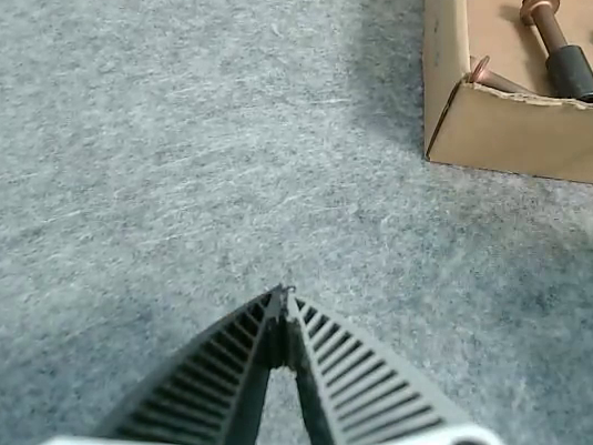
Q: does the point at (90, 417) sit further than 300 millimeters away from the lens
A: nope
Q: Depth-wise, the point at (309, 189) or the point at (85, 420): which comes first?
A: the point at (85, 420)
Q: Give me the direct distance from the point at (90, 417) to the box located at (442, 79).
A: about 184 millimeters
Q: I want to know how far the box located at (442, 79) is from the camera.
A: about 210 millimeters
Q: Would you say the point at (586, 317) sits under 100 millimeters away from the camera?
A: nope
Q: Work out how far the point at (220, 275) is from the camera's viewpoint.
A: about 194 millimeters
